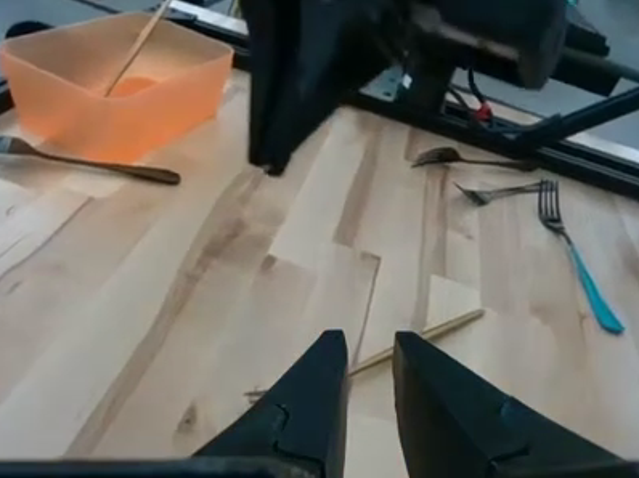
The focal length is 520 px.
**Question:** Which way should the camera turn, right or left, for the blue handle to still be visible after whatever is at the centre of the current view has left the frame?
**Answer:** right

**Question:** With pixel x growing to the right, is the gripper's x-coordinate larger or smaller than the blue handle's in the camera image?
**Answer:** smaller

